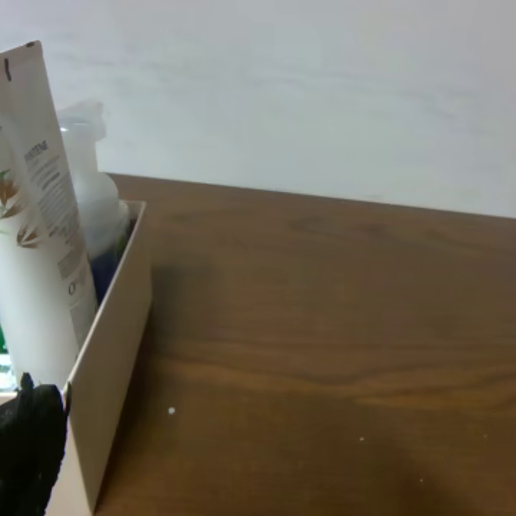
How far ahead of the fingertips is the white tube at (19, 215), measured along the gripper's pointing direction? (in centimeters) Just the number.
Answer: 10.3
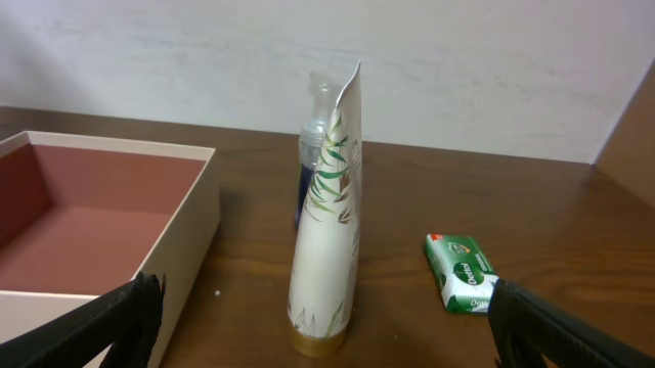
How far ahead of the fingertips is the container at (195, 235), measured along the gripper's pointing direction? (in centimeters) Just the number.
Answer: 17.2
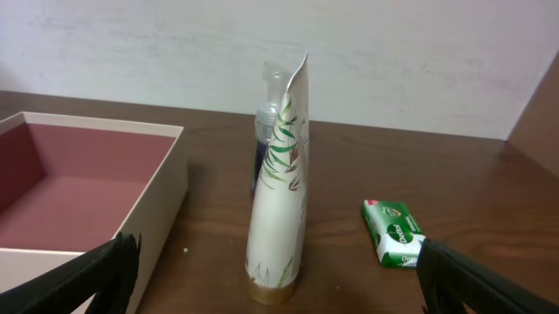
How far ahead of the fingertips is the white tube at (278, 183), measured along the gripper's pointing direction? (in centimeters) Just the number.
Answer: 10.3
